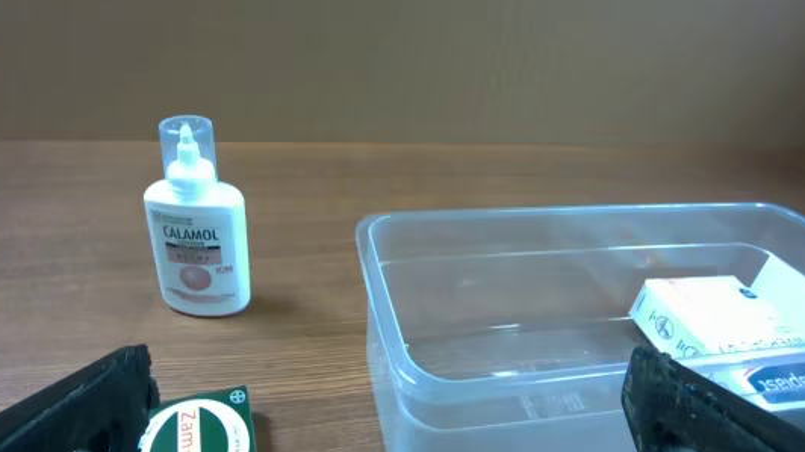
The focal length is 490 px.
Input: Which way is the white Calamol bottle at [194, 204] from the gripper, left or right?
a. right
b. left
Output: b.
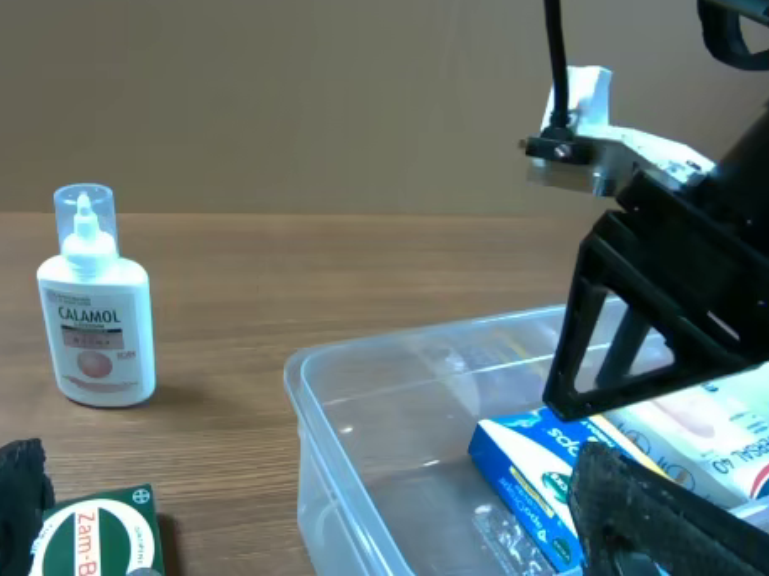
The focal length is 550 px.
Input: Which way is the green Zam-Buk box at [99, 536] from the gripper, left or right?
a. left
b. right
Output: a.
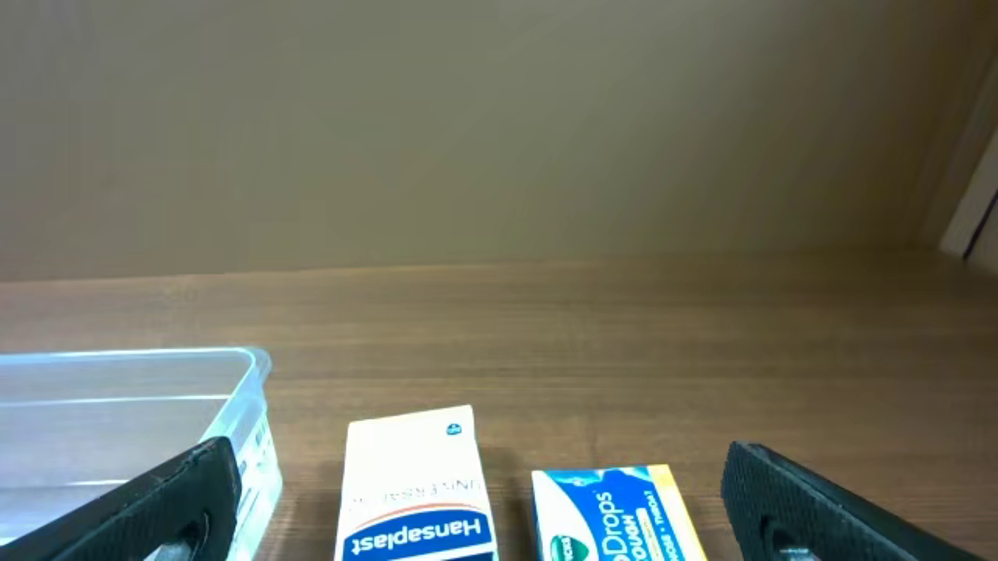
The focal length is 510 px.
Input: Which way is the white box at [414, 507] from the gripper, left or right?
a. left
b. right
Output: a.
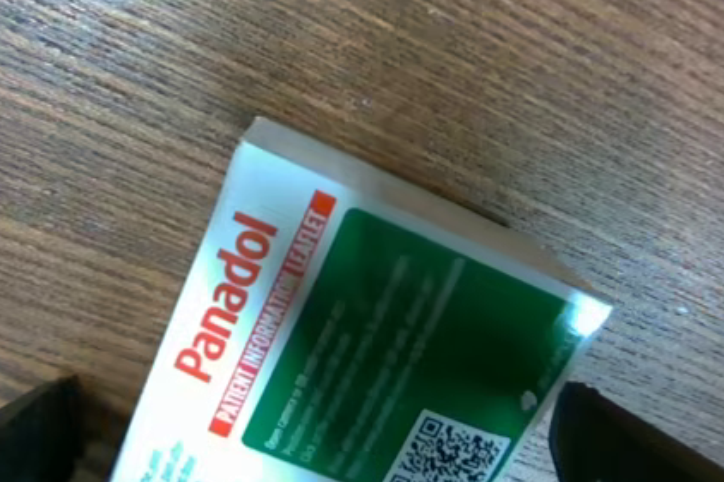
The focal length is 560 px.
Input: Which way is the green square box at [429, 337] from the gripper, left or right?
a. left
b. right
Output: b.
